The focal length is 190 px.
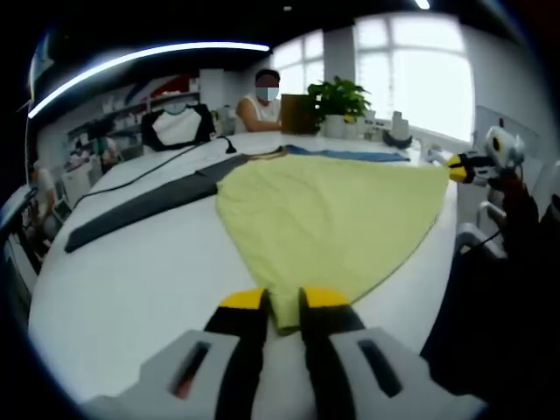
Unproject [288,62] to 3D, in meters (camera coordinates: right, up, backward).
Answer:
(0.068, 3.106, -3.021)

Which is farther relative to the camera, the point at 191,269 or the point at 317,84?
the point at 317,84

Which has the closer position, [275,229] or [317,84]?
[275,229]

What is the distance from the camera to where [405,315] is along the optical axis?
0.092m

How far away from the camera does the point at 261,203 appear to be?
0.777ft

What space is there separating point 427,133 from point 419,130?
11.2 centimetres

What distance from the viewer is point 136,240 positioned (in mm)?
165

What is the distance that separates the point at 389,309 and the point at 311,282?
64mm

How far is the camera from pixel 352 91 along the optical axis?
2.599 ft

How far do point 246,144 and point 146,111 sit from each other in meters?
4.708

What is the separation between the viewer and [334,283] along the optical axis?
0.410 feet

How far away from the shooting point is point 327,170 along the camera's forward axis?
364 millimetres

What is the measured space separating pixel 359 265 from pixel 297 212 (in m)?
0.101

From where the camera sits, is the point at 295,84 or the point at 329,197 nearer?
the point at 329,197

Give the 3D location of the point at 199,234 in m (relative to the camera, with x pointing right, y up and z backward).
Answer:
(-0.094, -0.030, -0.182)

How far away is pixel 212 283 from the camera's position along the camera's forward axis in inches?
4.98

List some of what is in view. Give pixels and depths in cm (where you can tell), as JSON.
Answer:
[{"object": "seated person", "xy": [262, 107], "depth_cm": 127.4}, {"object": "yellow-green garment", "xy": [324, 214], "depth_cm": 21.3}, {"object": "potted plant", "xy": [339, 99], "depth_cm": 82.6}, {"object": "white desk", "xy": [122, 289]}, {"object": "blue strip", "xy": [350, 155]}, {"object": "dark grey template strip", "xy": [144, 208], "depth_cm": 22.7}]

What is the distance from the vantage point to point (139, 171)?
1.515 feet
